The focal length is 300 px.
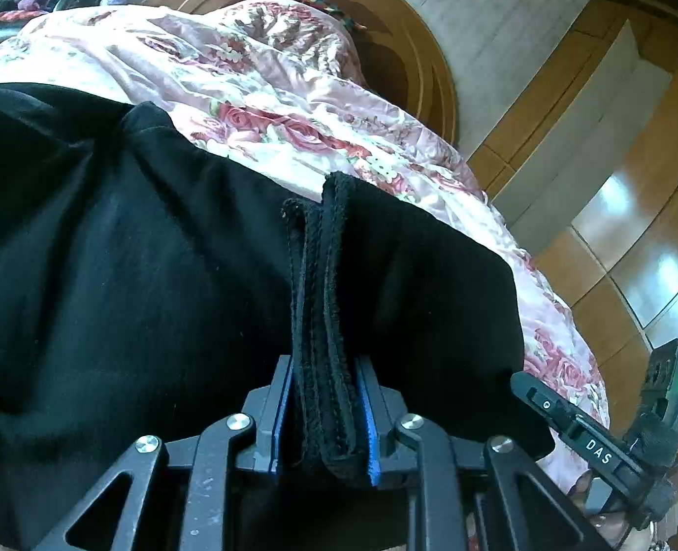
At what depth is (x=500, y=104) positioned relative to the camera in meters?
1.748

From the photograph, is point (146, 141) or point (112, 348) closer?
point (112, 348)

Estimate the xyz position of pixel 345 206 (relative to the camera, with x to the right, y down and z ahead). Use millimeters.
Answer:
(3, -29, 125)

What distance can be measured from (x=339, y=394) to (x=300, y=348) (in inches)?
0.80

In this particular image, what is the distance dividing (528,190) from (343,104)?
4.350 feet

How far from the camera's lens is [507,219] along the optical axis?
1.556 m

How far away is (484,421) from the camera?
0.176m

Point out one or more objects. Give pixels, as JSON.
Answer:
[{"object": "pink floral bedspread", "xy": [281, 102]}]

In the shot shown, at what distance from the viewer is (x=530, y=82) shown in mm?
1598

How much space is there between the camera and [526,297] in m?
0.404

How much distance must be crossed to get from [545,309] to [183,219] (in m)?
0.505

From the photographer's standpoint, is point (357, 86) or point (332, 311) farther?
point (357, 86)

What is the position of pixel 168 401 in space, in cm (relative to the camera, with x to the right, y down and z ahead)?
(-5.8, 4.3, 8.6)

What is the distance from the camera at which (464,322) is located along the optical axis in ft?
0.558

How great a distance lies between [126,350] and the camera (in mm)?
86

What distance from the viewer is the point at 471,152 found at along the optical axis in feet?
6.673

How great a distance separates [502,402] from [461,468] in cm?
16.5
